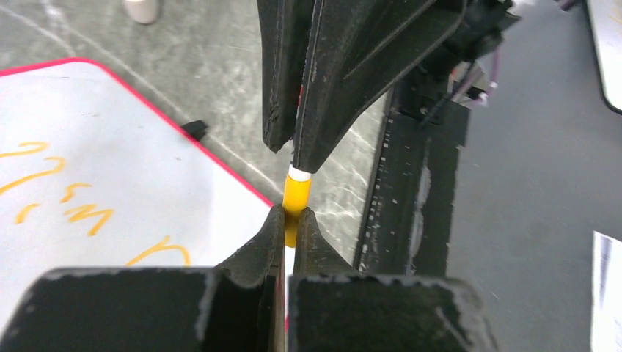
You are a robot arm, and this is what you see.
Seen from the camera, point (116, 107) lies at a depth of 0.328 metres.
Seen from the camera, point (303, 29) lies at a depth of 0.095 metres.
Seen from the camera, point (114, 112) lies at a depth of 0.323 metres.
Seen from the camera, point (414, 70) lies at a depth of 0.464 metres.
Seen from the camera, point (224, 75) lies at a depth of 0.408 metres.
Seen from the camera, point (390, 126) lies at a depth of 0.444 metres.
